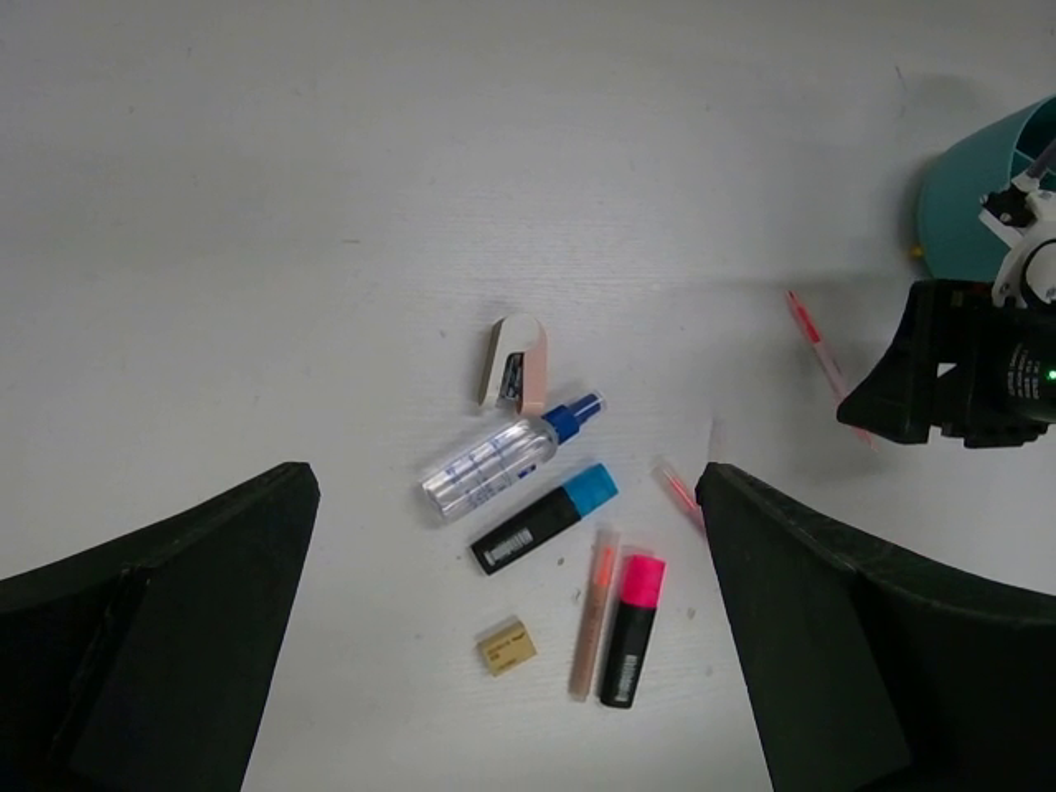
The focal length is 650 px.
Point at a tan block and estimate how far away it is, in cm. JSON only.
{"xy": [507, 647], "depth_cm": 42.3}
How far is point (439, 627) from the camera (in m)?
0.423
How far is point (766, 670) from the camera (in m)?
0.111
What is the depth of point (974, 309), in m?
0.374
